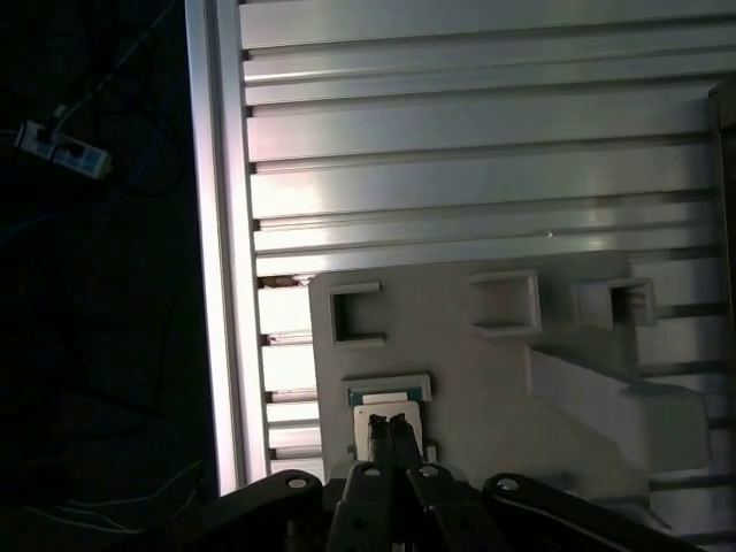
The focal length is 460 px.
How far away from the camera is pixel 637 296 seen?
10.84 inches

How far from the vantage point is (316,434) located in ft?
1.03

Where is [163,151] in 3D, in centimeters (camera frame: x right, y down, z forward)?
(-51.3, -33.9, 115.1)

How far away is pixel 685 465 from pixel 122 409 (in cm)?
125.0

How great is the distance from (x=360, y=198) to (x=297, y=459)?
18.6cm

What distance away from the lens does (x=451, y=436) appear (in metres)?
0.31

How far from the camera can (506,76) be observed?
1.025ft

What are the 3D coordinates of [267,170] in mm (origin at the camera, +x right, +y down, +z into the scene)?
(-69, -80, 319)

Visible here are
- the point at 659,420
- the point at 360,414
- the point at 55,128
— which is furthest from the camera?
the point at 55,128

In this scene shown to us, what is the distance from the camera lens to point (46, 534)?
116.1cm

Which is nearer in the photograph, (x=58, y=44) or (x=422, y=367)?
(x=422, y=367)

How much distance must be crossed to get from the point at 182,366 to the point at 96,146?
0.60m

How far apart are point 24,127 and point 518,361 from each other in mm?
1354

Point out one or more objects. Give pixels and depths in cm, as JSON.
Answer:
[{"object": "cpu", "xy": [386, 405], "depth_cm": 29.2}, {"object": "grey fixture plate", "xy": [483, 378], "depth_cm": 30.7}]

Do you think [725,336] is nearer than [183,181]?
Yes

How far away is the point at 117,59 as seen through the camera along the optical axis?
1155 millimetres

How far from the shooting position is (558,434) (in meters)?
0.31

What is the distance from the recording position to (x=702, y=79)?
1.015 feet
